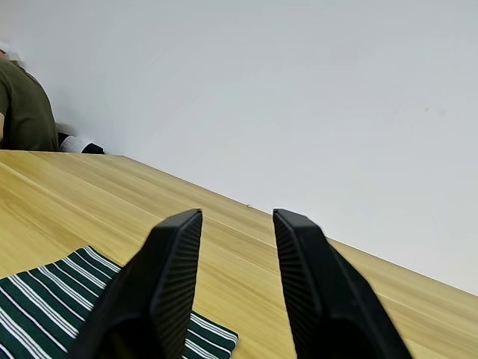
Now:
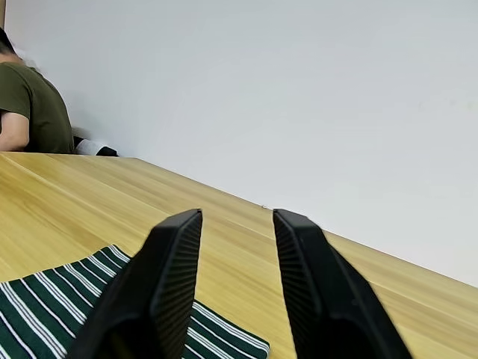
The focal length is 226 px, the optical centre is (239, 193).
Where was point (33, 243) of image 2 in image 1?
[12, 244]
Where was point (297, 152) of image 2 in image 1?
[283, 154]
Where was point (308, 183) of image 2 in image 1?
[294, 184]
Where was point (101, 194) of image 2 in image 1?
[84, 194]
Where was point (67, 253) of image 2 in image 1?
[48, 254]
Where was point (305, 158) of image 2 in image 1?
[291, 160]
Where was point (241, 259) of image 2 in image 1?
[224, 259]
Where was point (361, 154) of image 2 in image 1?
[344, 156]
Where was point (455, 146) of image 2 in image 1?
[433, 150]
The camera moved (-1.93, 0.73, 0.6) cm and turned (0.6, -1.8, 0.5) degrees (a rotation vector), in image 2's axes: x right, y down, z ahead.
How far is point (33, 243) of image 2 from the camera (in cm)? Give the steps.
In image 1: (12, 244)
Lens distortion: small
Without the rotation = (12, 244) rotated by (-0.6, 1.8, -0.5) degrees = (26, 247)
Shift in x = 26 - 33 = -7 px, too small to triangulate
Depth by eye ≈ 34.7 cm
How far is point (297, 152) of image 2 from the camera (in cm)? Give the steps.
In image 1: (283, 154)
Lens distortion: small
Without the rotation = (283, 154) rotated by (-0.6, 1.8, -0.5) degrees = (290, 156)
Shift in x = 290 - 297 = -7 px, too small to triangulate
Depth by eye ≈ 71.3 cm
